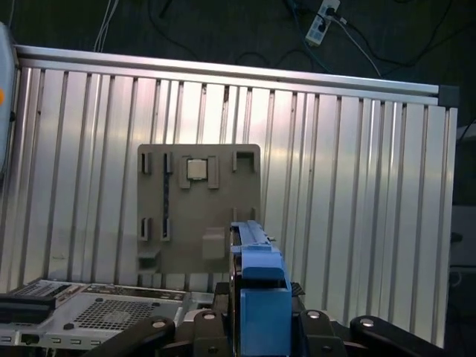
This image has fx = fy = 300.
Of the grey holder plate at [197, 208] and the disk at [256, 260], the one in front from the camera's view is the disk.
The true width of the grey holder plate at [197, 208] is 205 millimetres.
